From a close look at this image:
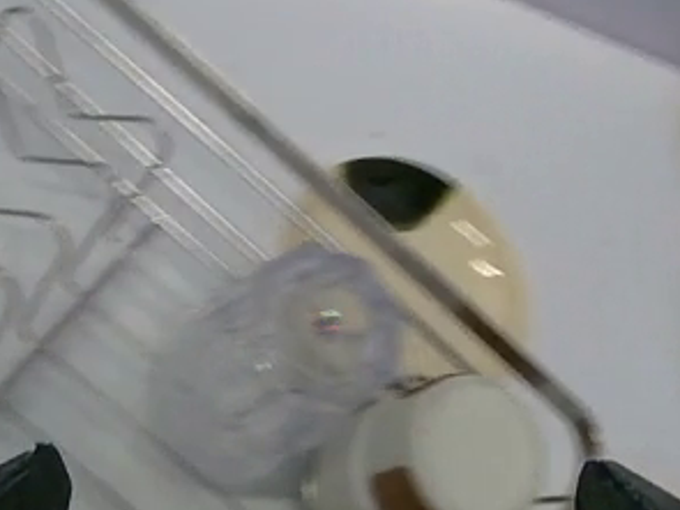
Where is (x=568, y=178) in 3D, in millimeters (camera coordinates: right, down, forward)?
(154, -50, 615)

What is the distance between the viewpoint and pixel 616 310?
58.6 centimetres

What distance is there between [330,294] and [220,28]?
237 millimetres

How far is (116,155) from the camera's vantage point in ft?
1.512

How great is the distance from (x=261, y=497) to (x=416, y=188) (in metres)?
0.205

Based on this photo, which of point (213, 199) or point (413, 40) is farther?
point (413, 40)

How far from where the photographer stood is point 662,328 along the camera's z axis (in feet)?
1.968

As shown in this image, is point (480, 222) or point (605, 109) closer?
point (480, 222)

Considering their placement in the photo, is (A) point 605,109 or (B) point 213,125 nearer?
(B) point 213,125

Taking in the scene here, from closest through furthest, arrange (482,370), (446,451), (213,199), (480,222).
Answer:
1. (446,451)
2. (213,199)
3. (482,370)
4. (480,222)

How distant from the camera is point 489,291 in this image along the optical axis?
53.1 centimetres

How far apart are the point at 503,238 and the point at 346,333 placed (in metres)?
0.228

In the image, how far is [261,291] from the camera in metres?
0.330

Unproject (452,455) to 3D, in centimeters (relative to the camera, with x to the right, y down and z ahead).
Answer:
(4.4, 7.8, 34.4)

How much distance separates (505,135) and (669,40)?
19.5cm

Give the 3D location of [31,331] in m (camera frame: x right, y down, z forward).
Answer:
(-0.137, 0.034, 0.402)

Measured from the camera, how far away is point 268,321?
32.8cm

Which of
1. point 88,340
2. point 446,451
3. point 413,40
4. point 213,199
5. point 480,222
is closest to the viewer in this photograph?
point 446,451

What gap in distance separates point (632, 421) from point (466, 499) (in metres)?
0.253

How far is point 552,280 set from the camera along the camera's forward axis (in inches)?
22.39

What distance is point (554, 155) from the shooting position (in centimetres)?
61.6

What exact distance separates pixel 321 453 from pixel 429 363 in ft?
0.360

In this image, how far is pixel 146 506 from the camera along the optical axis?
39.2 centimetres
